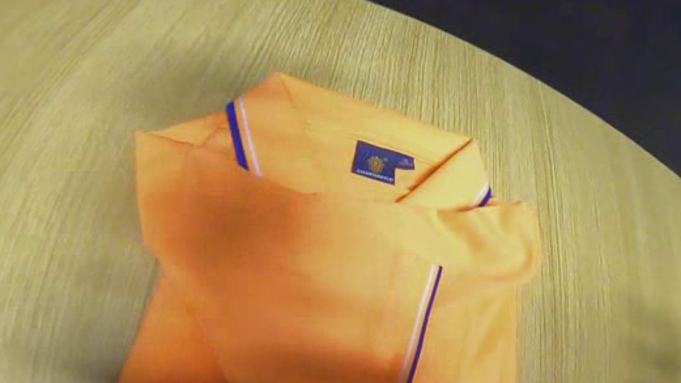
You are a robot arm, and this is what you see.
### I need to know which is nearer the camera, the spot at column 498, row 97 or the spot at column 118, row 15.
the spot at column 118, row 15

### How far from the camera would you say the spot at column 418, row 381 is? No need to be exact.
8 inches

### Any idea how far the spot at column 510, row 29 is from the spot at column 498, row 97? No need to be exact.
3 inches

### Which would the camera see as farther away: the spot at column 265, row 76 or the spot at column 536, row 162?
the spot at column 536, row 162

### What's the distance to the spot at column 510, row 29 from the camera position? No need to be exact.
14 inches

